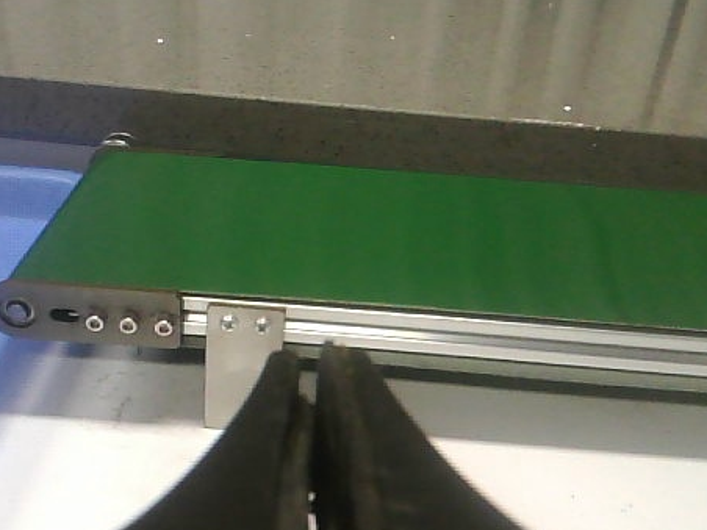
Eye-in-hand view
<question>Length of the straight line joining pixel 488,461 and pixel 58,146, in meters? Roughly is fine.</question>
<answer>approximately 0.34 m</answer>
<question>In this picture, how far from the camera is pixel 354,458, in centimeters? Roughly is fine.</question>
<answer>approximately 9 cm</answer>
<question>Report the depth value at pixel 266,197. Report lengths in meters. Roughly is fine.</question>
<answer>approximately 0.41 m</answer>
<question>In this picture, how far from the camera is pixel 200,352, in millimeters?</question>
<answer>approximately 407 mm</answer>
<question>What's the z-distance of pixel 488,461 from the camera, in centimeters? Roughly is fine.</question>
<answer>approximately 36 cm</answer>
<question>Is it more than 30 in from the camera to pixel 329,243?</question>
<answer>no</answer>
